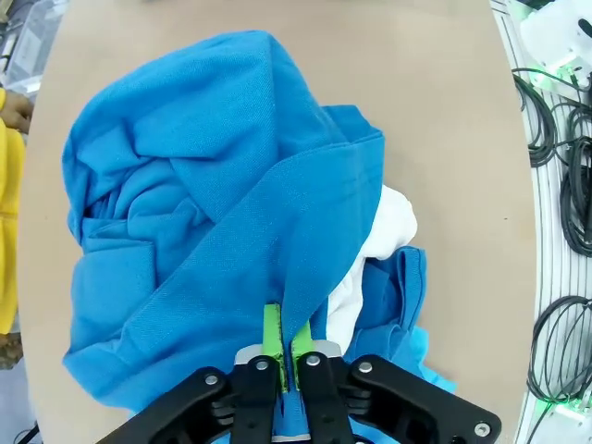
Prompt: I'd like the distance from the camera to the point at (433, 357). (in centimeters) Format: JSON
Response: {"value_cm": 30}

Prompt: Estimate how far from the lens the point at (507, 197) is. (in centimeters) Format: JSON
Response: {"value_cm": 32}

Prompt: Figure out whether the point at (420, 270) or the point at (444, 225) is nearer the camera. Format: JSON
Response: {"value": "point at (420, 270)"}

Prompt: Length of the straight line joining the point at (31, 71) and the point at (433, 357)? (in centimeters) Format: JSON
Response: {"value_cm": 186}

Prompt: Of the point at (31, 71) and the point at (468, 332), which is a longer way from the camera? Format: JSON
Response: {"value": "point at (31, 71)"}

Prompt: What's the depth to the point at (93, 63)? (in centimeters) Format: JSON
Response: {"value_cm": 30}

